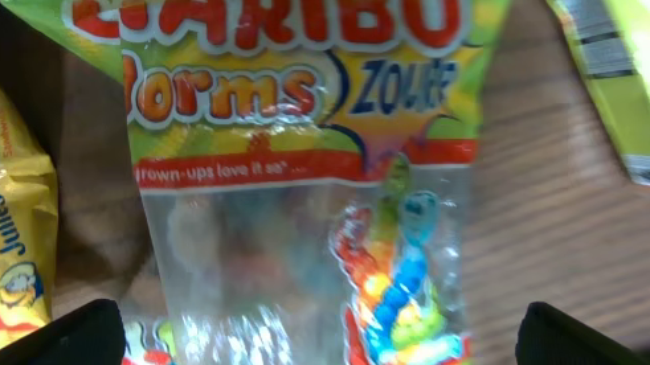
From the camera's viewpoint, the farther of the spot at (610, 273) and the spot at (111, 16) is the spot at (610, 273).
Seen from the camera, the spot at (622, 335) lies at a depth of 170 millimeters.
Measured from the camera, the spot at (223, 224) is 121 millimeters away.
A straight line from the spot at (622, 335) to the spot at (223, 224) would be 161 millimeters long.
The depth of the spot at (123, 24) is 111 millimeters.
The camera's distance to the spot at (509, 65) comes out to 150 millimeters.
